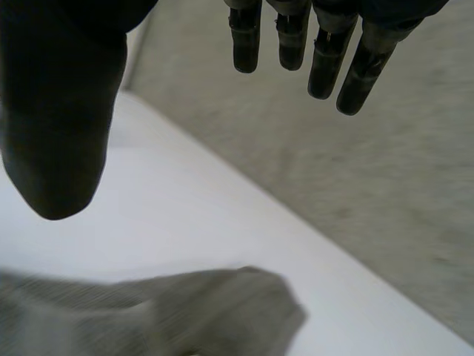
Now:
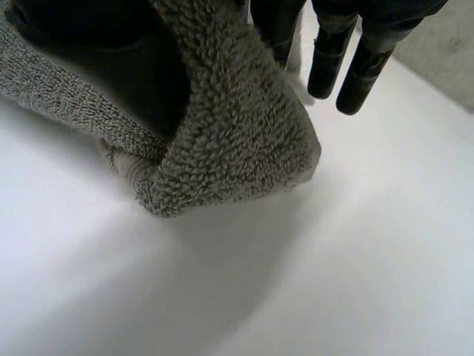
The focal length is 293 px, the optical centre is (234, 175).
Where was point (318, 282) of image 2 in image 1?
out of view
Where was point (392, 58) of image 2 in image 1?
[298, 219]
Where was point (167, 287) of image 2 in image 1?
out of view
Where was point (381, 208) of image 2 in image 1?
out of view
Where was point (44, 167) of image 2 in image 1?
out of view
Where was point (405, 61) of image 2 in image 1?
[309, 221]
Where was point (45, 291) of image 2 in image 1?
out of view
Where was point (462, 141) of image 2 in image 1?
[364, 300]
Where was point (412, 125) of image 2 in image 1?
[322, 292]
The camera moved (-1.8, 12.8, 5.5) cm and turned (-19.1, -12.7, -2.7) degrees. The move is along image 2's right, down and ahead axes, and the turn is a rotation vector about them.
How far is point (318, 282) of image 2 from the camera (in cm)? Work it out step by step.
In image 1: out of view, so can't triangulate
Depth ~ 29.6 cm
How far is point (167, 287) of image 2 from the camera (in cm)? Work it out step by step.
In image 1: out of view, so can't triangulate
Depth ~ 26.4 cm
